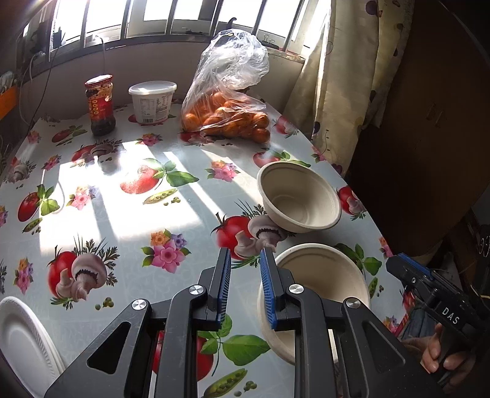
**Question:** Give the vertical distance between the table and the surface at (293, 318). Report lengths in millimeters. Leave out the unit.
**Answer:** 136

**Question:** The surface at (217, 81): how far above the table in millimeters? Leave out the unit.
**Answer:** 116

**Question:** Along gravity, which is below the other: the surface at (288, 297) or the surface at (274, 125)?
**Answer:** surface at (274, 125)

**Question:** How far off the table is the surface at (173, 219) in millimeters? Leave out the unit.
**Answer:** 0

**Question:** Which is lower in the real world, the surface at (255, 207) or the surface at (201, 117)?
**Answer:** surface at (255, 207)

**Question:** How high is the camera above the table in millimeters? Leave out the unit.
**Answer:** 209

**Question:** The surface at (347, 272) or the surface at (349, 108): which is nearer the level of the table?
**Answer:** surface at (347, 272)

